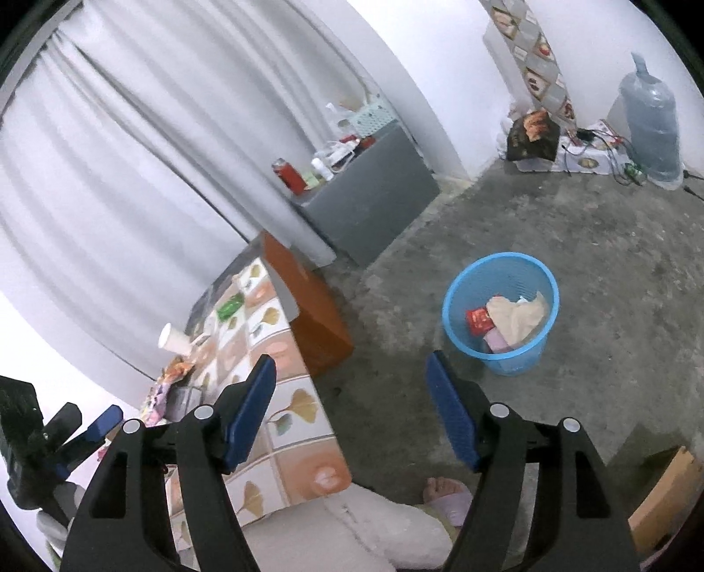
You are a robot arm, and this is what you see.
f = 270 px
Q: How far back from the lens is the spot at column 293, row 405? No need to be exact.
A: 31 cm
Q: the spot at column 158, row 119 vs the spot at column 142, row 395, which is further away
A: the spot at column 142, row 395
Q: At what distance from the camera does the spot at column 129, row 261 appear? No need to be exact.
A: 103 cm
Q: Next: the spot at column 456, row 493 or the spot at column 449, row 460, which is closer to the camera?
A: the spot at column 456, row 493
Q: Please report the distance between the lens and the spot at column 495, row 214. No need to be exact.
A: 91 cm
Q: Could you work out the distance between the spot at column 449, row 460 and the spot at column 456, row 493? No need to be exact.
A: 10 cm
